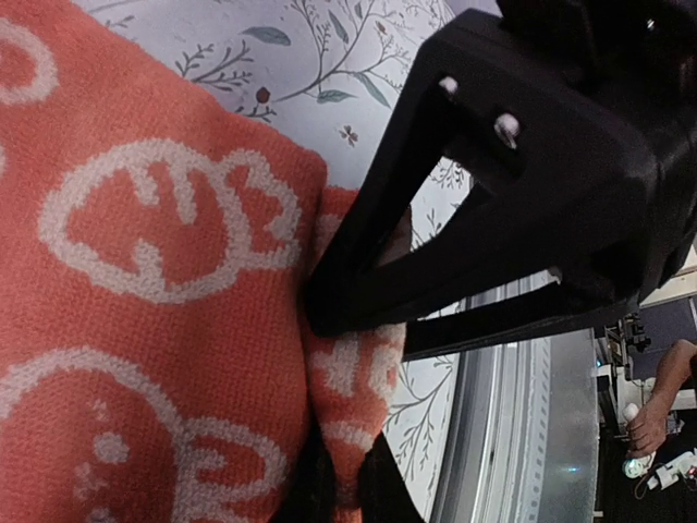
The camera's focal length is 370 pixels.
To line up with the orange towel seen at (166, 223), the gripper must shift left.
